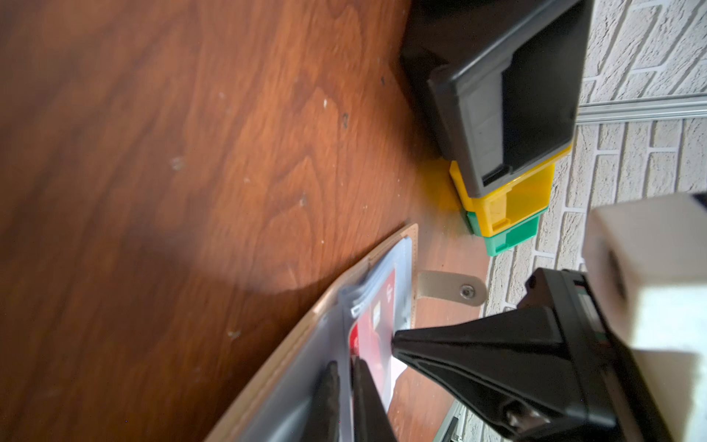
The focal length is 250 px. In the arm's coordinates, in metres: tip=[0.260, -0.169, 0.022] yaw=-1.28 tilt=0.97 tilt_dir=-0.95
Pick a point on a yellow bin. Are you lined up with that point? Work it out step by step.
Yellow bin: pixel (521, 198)
Where the gripper would land if lowered vertically: (317, 357)
Offset right in the picture: about 0.265 m
Offset up in the picture: about 0.046 m
Picture right, in the arm's axes = (cos(yaw), sin(yaw)) = (cos(-1.28), sin(-1.28)) = (0.287, -0.958)
Picture up, in the arm's axes = (-sin(yaw), cos(yaw)) = (0.958, 0.287)
Move = offset right * picture right + offset up * picture up = 0.265 * (0.287, -0.958) + 0.046 * (0.958, 0.287) = (0.120, -0.241) m
Target = tip + move = (0.260, -0.169) + (0.120, -0.241) = (0.380, -0.410) m
Distance to move = sqrt(0.120^2 + (-0.241)^2) = 0.269 m
Lined up (within 0.02 m)? 0.269 >= 0.02, so no
